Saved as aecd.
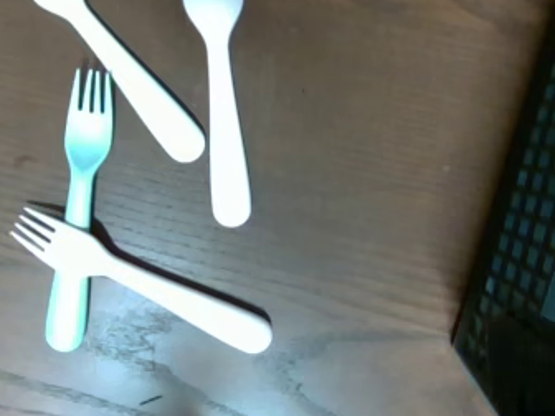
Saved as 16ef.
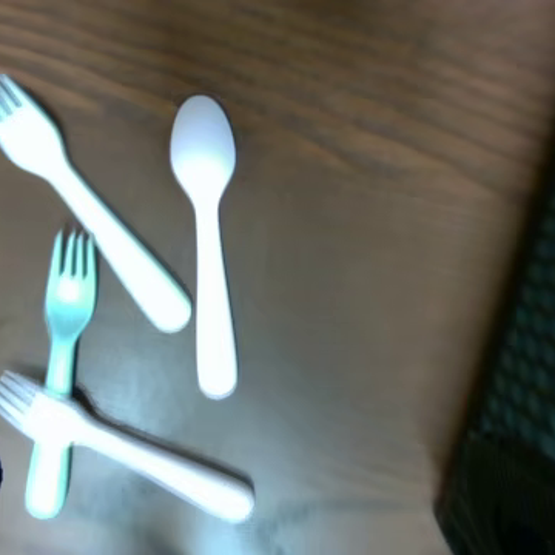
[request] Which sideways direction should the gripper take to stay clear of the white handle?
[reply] Right
